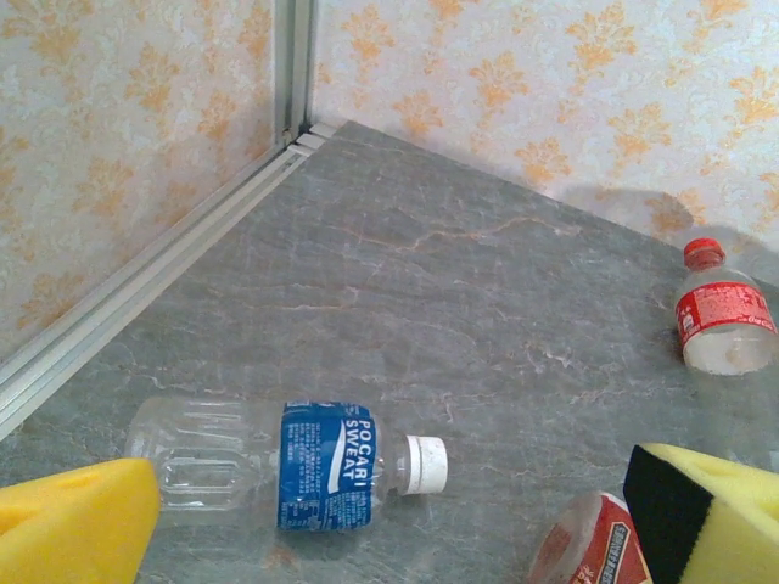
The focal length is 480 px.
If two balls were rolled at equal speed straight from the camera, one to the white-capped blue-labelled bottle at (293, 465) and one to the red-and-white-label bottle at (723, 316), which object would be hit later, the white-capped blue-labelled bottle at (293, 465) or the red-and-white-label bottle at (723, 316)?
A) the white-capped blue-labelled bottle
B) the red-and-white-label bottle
B) the red-and-white-label bottle
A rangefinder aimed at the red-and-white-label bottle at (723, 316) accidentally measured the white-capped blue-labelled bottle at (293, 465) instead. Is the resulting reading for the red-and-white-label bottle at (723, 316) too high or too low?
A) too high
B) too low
B) too low
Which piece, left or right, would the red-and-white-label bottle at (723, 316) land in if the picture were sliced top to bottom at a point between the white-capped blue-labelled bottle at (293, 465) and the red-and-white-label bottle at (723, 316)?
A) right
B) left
A) right
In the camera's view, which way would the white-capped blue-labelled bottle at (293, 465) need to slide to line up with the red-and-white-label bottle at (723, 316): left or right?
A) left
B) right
B) right
